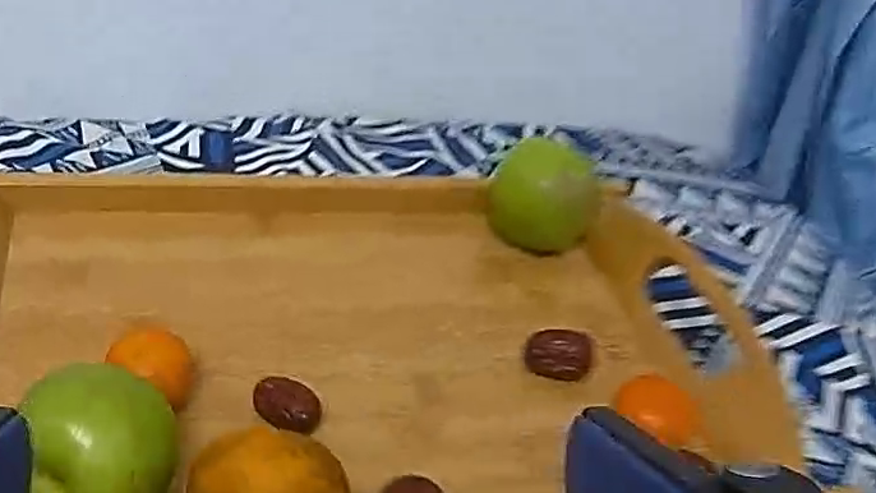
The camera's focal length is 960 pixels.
Input: If a vertical line swept across the image from left to right, which would it hit last: the big green apple seen at (101, 428) or the smaller green apple seen at (540, 192)?
Output: the smaller green apple
Input: For someone standing behind the camera and looking the same way, is the big green apple seen at (101, 428) to their right or left?
Output: left
Input: Sorting by position in the frame with the highest in the image listed first, which of the smaller green apple seen at (540, 192) or the big green apple seen at (101, 428) comes first?
Output: the smaller green apple
Input: A shout from the camera bounces off each object. Which of the big green apple seen at (101, 428) or the smaller green apple seen at (540, 192) sends its echo back slower?
Output: the smaller green apple
Input: Which would a lidar pulse from the camera bounce back from sooner: the smaller green apple seen at (540, 192) or the big green apple seen at (101, 428)?
Output: the big green apple
